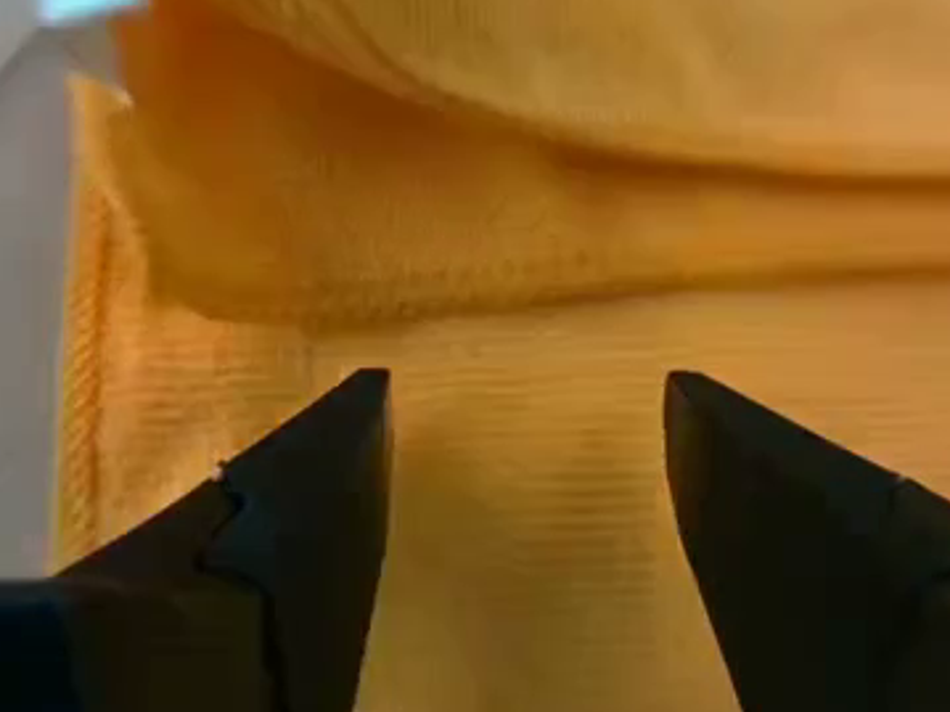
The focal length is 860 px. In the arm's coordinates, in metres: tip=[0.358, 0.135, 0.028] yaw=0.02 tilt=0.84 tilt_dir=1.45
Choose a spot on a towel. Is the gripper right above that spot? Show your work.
Towel: pixel (535, 168)
Where the gripper would land: (523, 417)
Error right in the image ≈ 0.002 m
Error up in the image ≈ 0.036 m
Image right, in the arm's axes = (cos(yaw), sin(yaw)) = (cos(0.02), sin(0.02)) = (1.000, 0.020)
Image up, in the arm's axes = (-sin(yaw), cos(yaw)) = (-0.020, 1.000)
Move = error right · image right + error up · image up = 0.002 · (1.000, 0.020) + 0.036 · (-0.020, 1.000) = (0.001, 0.036) m
New position = tip + move = (0.358, 0.135) + (0.001, 0.036) = (0.359, 0.171) m
Length of the move = √(0.001² + 0.036²) = 0.036 m
Lined up (within 0.02 m)? 0.036 ≥ 0.02, so no
